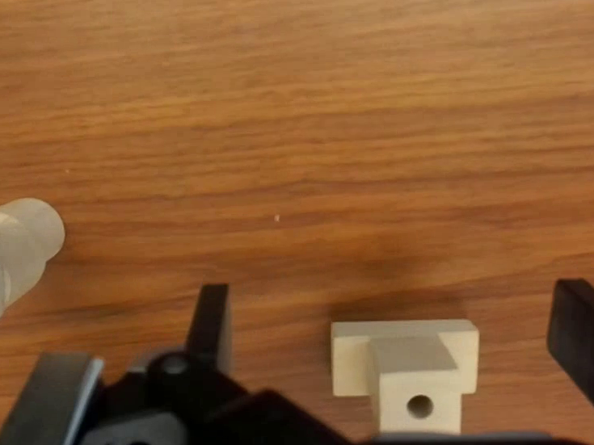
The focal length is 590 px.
Input: Say which is more distant from the camera: the cube @ (421, 409) or point (210, 371).
Output: cube @ (421, 409)
Input: Quick one: depth of point (463, 356)? In m, please.
Output: 0.244
Input: What depth would a depth sensor at the camera report for point (436, 65)? In m, please.
Output: 0.235
